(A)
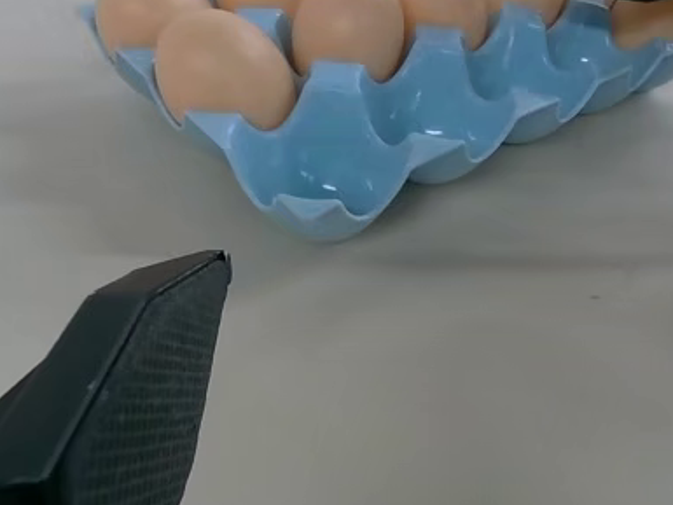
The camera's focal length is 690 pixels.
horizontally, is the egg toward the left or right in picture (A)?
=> Left.
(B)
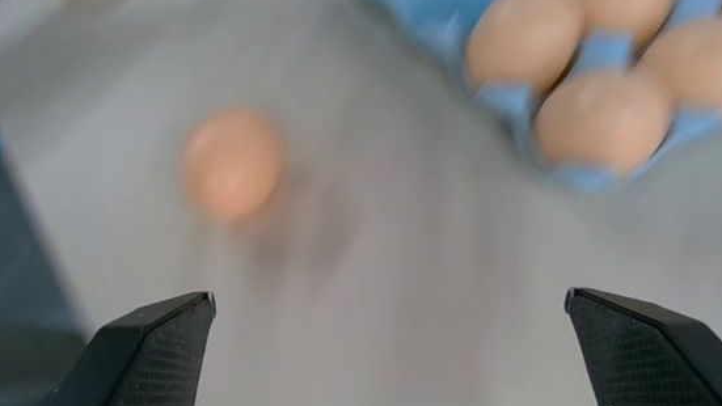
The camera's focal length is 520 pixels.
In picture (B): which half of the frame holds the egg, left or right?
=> Right.
